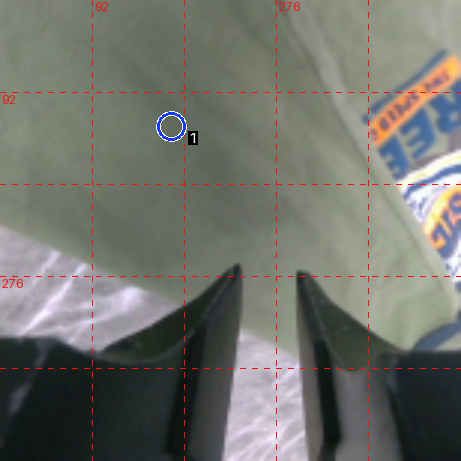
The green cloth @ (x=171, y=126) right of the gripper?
no
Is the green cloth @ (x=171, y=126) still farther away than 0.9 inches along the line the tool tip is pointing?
yes
